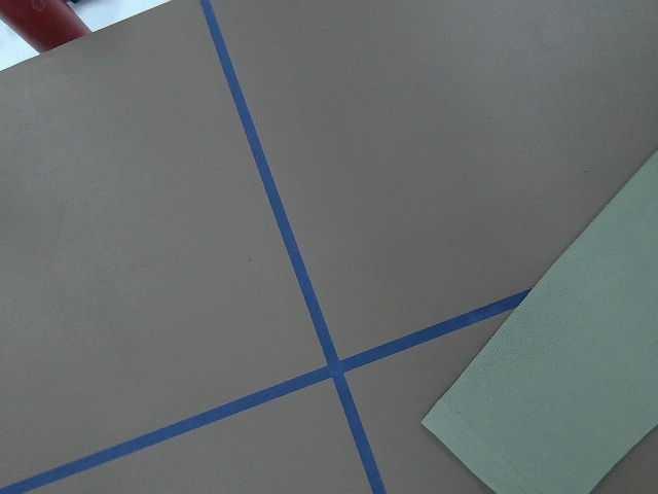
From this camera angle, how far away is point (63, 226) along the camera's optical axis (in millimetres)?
444

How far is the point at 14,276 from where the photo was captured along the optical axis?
43.8cm

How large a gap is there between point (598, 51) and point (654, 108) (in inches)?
2.74

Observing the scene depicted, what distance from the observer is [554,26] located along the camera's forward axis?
0.436 metres

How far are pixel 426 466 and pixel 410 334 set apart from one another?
0.101 meters

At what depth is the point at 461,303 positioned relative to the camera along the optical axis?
39.4 centimetres

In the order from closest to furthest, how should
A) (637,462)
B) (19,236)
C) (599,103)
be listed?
(637,462) → (599,103) → (19,236)

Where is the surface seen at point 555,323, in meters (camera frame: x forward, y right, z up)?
(0.383, 0.181, -0.059)

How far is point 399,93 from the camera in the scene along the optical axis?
1.435 ft

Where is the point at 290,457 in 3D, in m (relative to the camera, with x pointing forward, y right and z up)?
(0.383, -0.031, -0.166)

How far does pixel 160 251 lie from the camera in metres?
0.429

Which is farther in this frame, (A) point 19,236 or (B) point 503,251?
(A) point 19,236

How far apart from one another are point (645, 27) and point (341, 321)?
0.379 metres

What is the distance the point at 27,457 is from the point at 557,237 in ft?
1.588

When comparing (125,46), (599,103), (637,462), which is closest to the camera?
(637,462)

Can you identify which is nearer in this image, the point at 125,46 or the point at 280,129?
the point at 280,129

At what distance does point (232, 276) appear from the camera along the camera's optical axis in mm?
418

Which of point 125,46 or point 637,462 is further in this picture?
point 125,46

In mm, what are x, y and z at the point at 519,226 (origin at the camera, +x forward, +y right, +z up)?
(402, 160, 19)

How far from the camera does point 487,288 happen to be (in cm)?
39.4

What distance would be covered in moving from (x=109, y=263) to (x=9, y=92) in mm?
217

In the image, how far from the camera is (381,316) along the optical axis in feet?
1.306

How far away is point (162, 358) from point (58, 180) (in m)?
0.201
